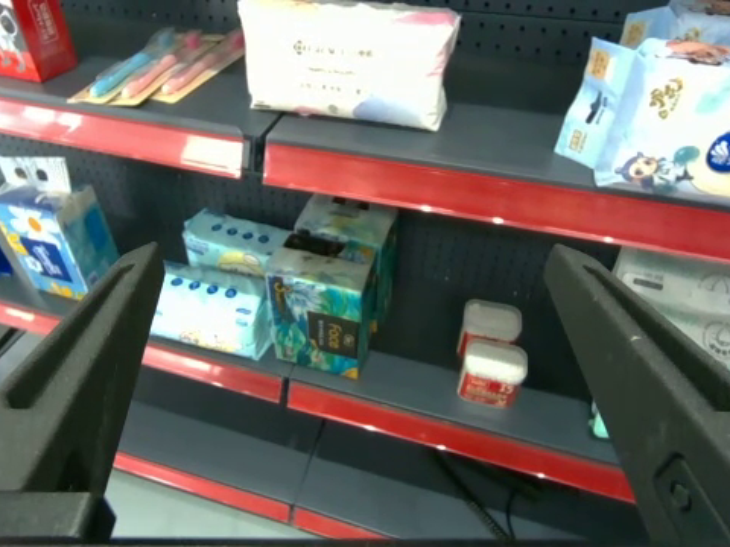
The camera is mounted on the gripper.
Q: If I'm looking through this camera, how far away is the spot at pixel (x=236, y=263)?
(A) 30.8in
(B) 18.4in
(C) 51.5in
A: (A)
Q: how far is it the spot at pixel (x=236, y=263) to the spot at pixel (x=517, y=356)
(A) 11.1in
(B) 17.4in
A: (B)
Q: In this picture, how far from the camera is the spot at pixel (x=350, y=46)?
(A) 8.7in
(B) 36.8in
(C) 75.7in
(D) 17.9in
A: (D)
